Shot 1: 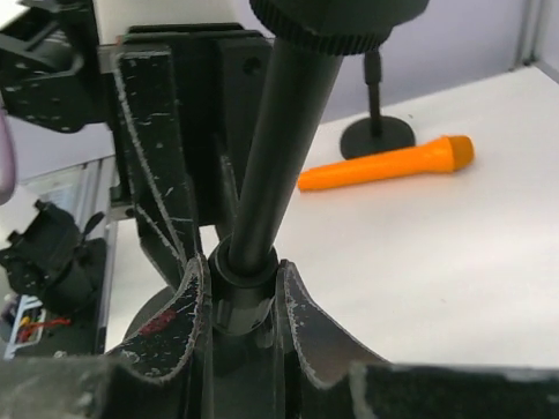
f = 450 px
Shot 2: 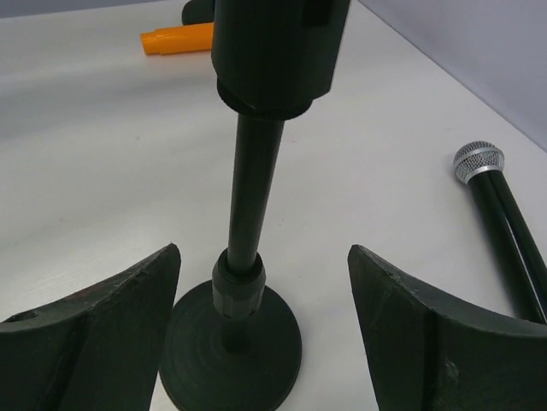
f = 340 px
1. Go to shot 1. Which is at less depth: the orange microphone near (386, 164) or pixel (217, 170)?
Pixel (217, 170).
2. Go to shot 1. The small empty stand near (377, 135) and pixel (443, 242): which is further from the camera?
The small empty stand near (377, 135).
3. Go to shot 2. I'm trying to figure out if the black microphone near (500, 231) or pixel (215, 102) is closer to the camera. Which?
The black microphone near (500, 231).
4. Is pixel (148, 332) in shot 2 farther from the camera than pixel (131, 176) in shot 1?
Nope.
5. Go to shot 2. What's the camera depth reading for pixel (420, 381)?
80 millimetres.
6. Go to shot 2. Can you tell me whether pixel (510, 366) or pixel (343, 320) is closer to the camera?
Pixel (510, 366).
